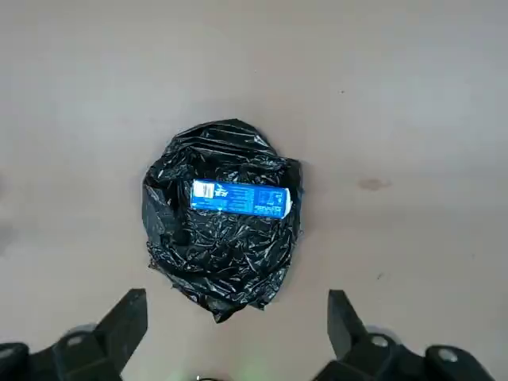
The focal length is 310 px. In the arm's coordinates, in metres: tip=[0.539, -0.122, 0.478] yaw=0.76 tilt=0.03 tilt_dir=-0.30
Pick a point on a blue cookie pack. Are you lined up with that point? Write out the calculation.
Blue cookie pack: pixel (240, 198)
Spot straight below the gripper: (251, 187)
Error right in the picture ~ -0.019 m
Error up in the picture ~ -0.022 m
Picture right, in the arm's axes = (cos(yaw), sin(yaw)) = (cos(0.76), sin(0.76)) = (0.725, 0.689)
Picture up, in the arm's axes = (-sin(yaw), cos(yaw)) = (-0.689, 0.725)
Move = error right * picture right + error up * picture up = -0.019 * (0.725, 0.689) + (-0.022) * (-0.689, 0.725) = (0.001, -0.029) m
Goal = tip + move = (0.539, -0.122) + (0.001, -0.029) = (0.540, -0.151) m
Distance to move = sqrt(0.001**2 + (-0.029)**2) = 0.029 m
Lined up (within 0.02 m)? 0.029 >= 0.02, so no
